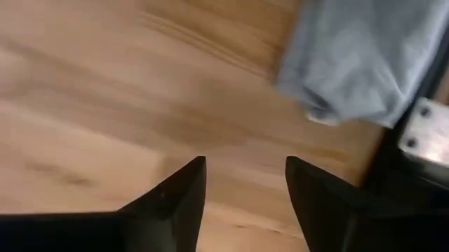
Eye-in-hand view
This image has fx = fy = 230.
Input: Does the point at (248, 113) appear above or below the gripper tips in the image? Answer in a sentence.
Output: The point at (248, 113) appears above the gripper tips in the image.
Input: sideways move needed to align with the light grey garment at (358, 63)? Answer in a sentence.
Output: The side offset from the fingertips to the light grey garment works out to 4.2 inches right.
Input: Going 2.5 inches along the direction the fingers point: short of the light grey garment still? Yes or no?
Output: Yes
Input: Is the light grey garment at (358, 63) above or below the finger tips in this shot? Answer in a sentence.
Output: The light grey garment at (358, 63) appears above the finger tips in the shot.
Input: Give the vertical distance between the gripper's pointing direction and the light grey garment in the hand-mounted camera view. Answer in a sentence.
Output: From the hand camera's perspective, the light grey garment is offset from the gripper centerline by 1.5 inches up.
